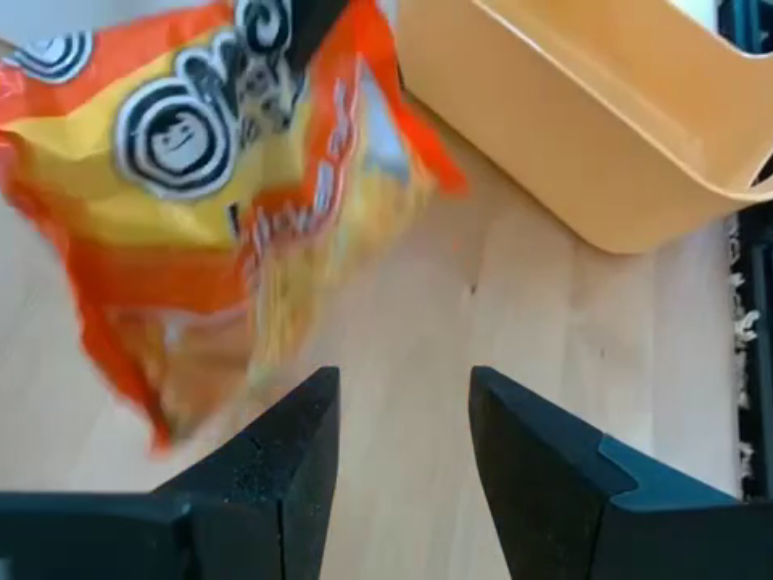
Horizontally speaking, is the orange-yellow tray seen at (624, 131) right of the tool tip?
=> yes
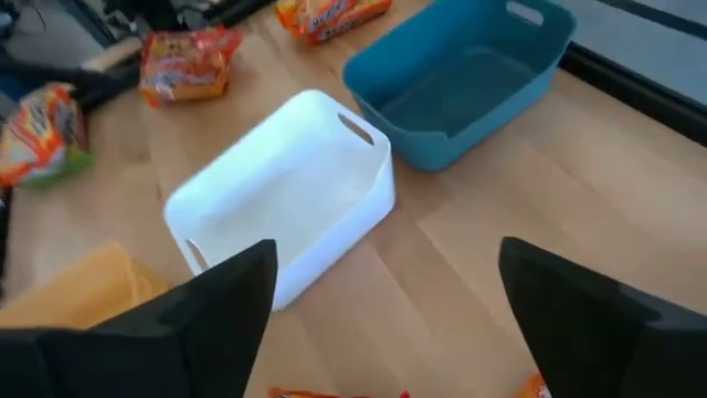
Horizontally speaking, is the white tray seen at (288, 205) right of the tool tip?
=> no
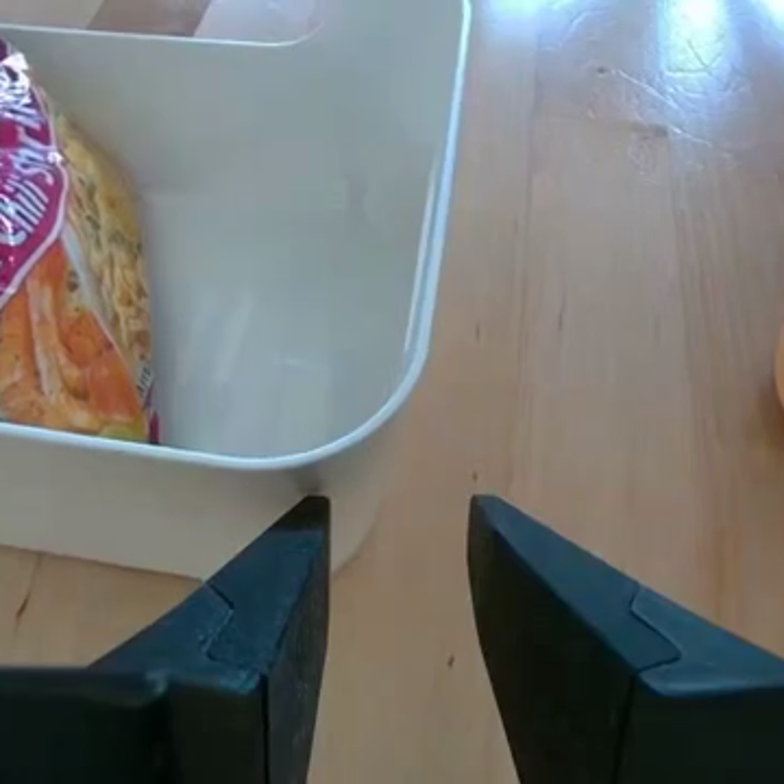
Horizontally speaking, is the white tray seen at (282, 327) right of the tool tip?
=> no
